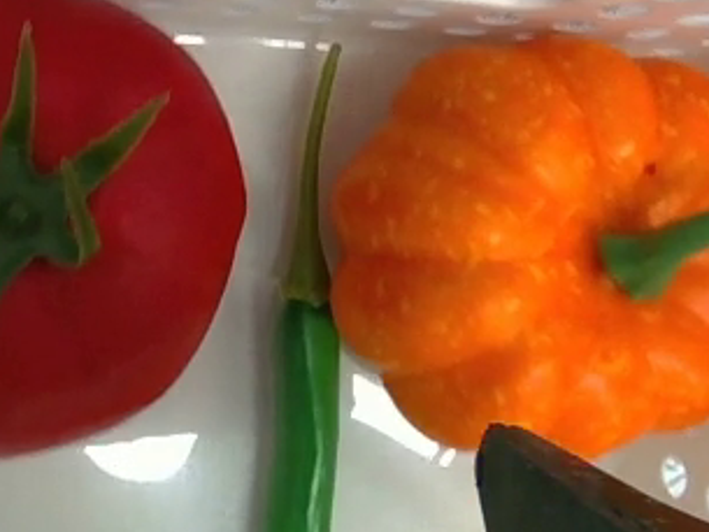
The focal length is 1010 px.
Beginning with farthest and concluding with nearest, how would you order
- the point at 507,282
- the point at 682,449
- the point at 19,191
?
the point at 682,449, the point at 507,282, the point at 19,191

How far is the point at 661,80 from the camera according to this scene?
18.6 cm

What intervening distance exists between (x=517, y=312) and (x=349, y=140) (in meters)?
0.060

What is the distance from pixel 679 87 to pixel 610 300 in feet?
0.128

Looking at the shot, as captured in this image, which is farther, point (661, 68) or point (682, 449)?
point (682, 449)

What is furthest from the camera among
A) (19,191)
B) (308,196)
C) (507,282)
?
(308,196)

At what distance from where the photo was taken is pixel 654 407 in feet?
0.616

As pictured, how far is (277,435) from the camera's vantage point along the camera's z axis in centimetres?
22.1

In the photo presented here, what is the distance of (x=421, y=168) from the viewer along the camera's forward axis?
7.13 inches

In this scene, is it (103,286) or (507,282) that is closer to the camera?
(103,286)

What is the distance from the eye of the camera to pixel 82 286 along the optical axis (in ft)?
0.477

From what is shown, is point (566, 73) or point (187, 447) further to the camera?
point (187, 447)

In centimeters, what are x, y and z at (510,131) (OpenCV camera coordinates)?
(2.5, -2.2, 17.6)

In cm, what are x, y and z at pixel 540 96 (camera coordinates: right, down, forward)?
(3.0, -2.8, 17.7)

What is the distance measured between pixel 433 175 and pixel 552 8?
33 mm

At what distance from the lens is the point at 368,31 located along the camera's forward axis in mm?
203

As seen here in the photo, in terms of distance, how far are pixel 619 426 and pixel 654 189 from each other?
1.68 inches

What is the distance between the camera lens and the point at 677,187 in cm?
18.1

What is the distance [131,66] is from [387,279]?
6.3 cm

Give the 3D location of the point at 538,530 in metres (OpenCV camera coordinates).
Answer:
(0.022, 0.033, 0.128)

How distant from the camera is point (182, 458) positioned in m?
0.220

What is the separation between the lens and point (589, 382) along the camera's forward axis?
0.599ft

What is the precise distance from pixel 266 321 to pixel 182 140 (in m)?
0.078
